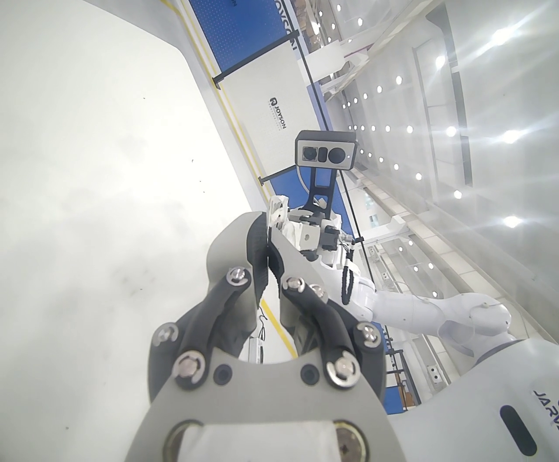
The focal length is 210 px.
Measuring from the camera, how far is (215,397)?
63mm

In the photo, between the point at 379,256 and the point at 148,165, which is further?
the point at 379,256

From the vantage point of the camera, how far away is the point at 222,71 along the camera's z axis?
8.082 feet

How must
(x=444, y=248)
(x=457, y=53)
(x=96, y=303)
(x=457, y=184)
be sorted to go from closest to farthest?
(x=96, y=303)
(x=457, y=53)
(x=457, y=184)
(x=444, y=248)

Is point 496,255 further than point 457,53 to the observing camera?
Yes

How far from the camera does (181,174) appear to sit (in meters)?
0.390

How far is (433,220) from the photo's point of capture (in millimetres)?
5300

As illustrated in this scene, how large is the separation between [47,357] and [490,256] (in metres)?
5.978

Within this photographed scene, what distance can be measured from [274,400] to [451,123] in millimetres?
5390

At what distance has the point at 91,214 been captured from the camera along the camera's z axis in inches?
8.50

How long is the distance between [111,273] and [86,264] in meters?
0.026

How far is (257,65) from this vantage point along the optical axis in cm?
240.9

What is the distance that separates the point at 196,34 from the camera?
7.426 ft

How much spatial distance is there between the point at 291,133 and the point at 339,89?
473.2cm

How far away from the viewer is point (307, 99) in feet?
8.391

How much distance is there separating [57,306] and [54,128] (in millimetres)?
178

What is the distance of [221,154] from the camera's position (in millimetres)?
599

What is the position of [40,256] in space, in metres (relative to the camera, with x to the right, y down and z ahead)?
(-0.195, 0.021, 0.164)

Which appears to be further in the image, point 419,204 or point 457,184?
point 419,204

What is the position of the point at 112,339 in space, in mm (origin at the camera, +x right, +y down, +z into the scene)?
(-158, 107, 199)

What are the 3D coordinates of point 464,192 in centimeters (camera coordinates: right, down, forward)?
(392.7, -79.5, 402.7)

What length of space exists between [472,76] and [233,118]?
3715mm

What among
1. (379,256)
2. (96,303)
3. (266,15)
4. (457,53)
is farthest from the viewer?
(379,256)
